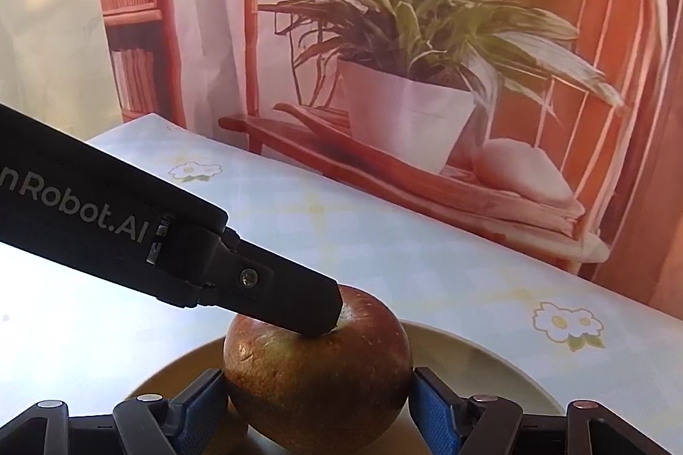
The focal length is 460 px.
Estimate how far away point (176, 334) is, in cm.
23.2
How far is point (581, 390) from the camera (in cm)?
19.5
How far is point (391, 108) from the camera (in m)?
0.401
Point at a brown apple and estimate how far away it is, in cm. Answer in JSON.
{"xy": [324, 397], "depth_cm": 11.6}
